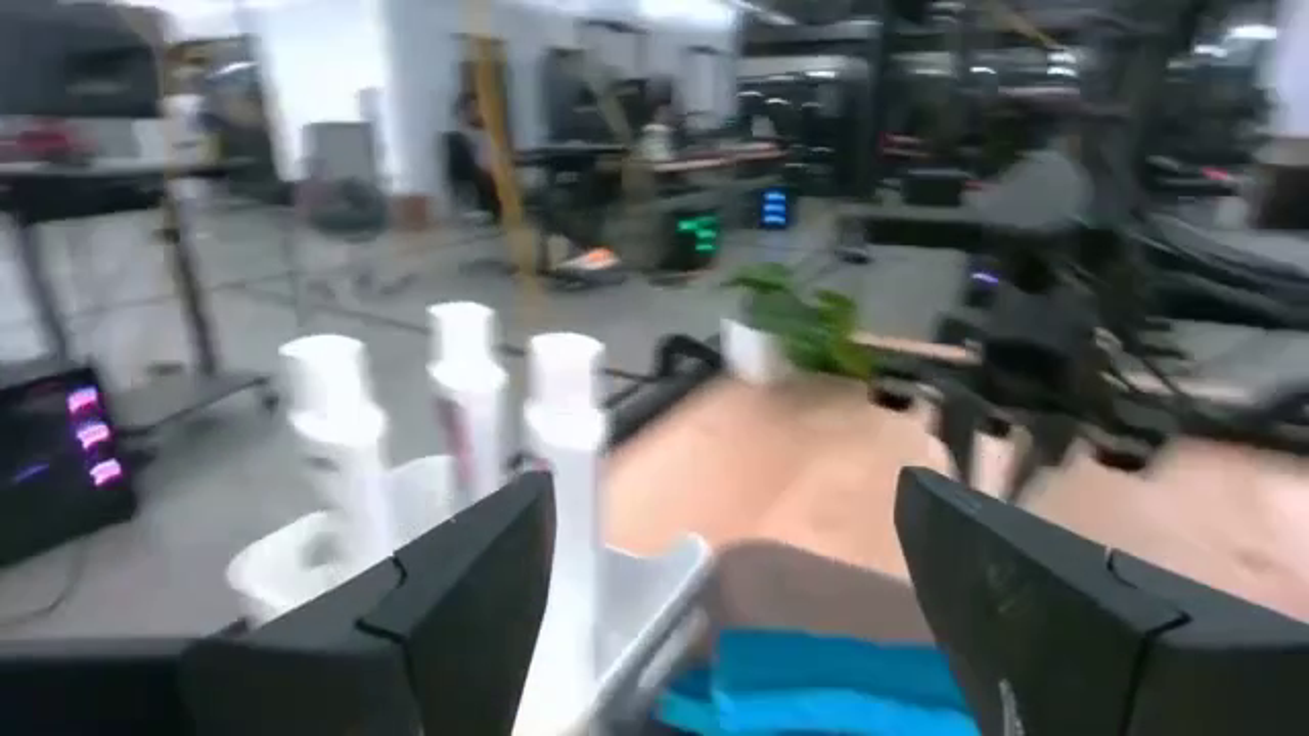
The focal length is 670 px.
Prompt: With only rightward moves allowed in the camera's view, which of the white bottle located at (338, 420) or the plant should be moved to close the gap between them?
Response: The white bottle.

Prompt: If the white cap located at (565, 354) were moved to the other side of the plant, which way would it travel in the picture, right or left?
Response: Right.

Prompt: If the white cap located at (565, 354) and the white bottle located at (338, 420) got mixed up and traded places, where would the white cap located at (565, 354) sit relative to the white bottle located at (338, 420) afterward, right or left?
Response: Left.

